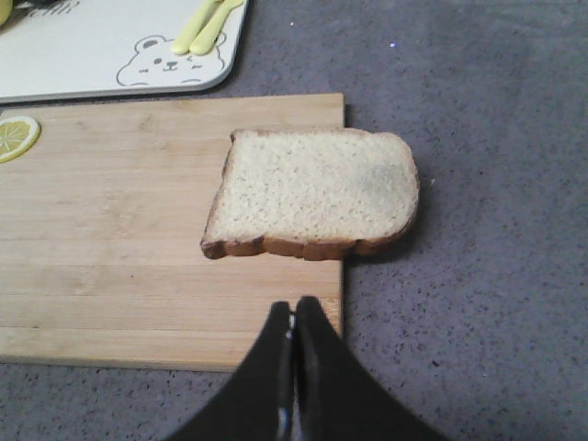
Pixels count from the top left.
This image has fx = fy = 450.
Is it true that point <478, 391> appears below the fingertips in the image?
Yes.
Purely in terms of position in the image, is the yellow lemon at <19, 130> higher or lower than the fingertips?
Higher.
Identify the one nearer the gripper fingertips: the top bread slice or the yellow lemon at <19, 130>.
The top bread slice.
